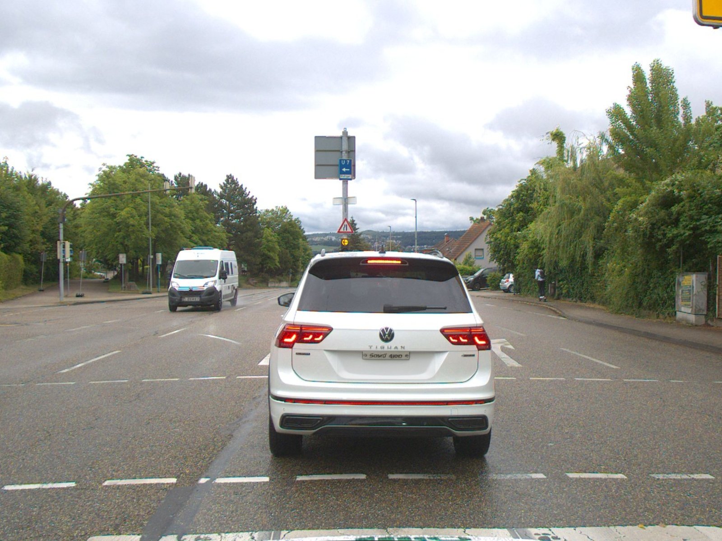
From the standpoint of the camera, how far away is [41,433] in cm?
710

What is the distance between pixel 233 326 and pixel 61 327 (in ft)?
17.5

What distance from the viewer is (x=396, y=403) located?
5177 millimetres

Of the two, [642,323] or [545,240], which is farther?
[545,240]

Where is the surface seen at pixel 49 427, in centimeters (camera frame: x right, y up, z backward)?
(-312, -150, -737)

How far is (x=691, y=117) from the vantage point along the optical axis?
76.6 ft

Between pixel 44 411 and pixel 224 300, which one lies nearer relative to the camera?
pixel 44 411

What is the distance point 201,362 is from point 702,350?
10.4 metres

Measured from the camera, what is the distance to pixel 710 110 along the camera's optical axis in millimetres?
22094

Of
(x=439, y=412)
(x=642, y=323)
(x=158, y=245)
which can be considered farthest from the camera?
(x=158, y=245)

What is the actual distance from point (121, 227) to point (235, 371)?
49323 millimetres

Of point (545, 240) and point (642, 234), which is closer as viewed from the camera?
point (642, 234)

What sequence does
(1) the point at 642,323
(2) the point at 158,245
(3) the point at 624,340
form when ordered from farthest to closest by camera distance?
(2) the point at 158,245 → (1) the point at 642,323 → (3) the point at 624,340

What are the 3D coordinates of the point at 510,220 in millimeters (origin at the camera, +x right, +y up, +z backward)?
(9827, 3112, -47674)

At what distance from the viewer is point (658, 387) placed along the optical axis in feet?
32.4

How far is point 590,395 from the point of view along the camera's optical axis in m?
9.21

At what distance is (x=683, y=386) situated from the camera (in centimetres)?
1014

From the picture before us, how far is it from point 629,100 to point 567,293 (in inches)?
681

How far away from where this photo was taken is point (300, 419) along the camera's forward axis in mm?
5246

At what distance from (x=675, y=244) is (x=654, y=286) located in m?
3.72

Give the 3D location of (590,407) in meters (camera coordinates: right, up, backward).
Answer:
(2.63, -1.50, -8.30)

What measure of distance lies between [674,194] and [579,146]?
552 inches

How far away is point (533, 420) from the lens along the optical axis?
7.51m
